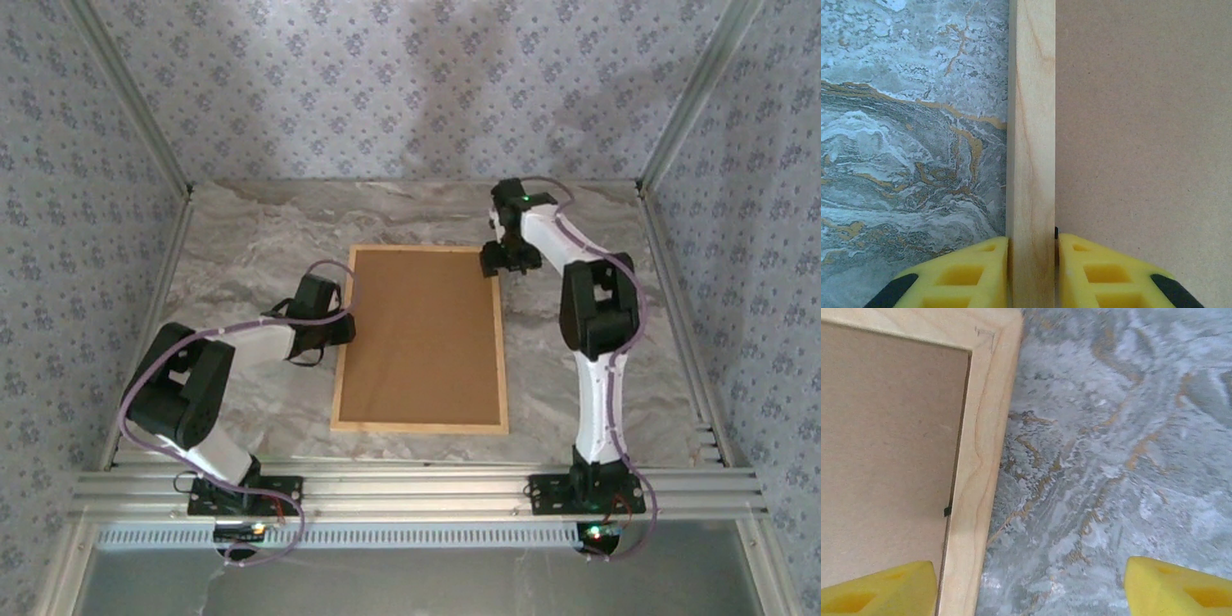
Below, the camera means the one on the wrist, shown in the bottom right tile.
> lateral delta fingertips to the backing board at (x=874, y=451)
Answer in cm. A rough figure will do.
6 centimetres left, more or less.
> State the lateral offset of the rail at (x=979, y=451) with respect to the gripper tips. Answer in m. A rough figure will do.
Roughly 0.02 metres left.
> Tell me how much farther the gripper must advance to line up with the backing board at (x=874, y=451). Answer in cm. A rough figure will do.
About 3 centimetres.
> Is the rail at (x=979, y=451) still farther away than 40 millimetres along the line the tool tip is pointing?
No
